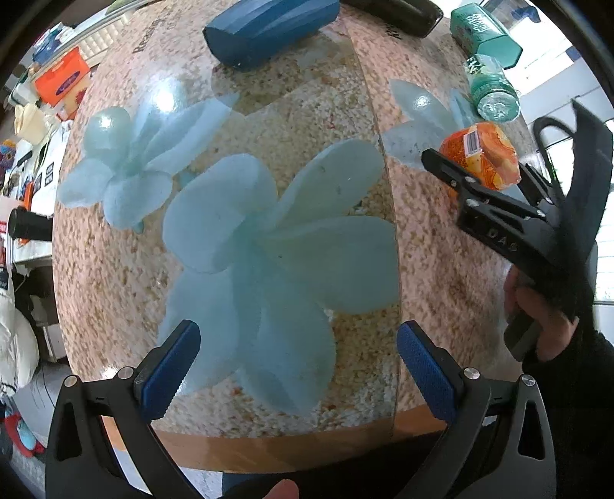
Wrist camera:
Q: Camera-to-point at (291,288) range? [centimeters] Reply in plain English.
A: The camera is 16.0 cm from the point at (291,288).
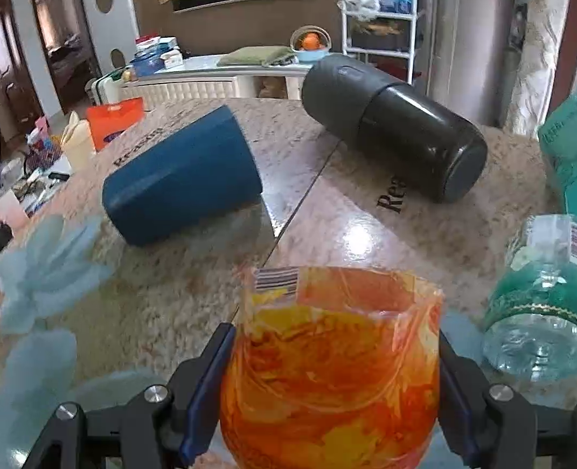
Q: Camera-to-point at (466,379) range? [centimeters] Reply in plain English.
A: The camera is 7.3 cm from the point at (466,379).
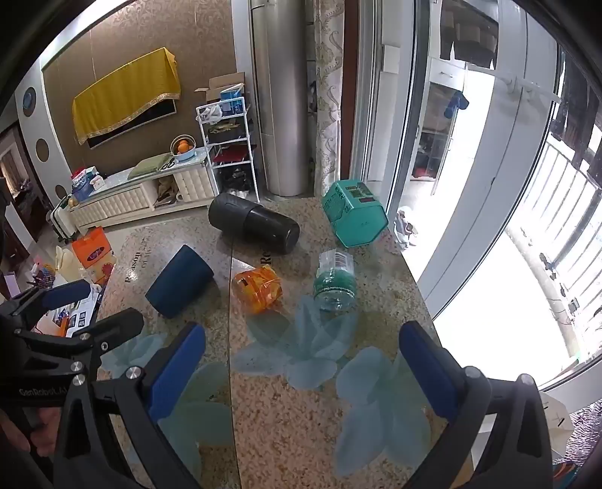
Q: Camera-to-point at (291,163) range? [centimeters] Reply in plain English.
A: The camera is 157.8 cm from the point at (291,163).
